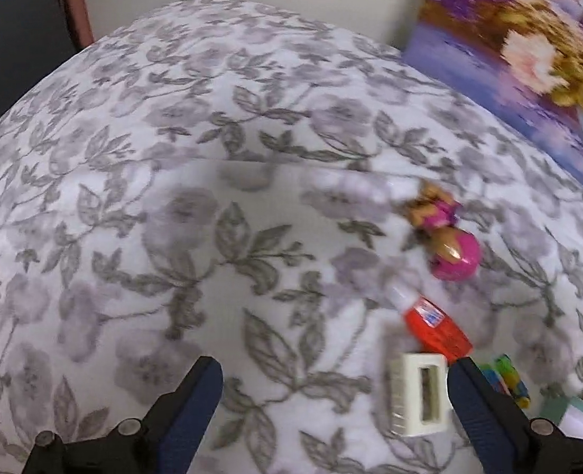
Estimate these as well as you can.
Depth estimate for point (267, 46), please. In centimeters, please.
38.6cm
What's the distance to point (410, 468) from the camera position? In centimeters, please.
16.1cm
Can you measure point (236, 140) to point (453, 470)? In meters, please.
0.324m
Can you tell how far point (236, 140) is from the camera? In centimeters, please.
29.3cm
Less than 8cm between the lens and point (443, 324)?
No
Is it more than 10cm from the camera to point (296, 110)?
Yes
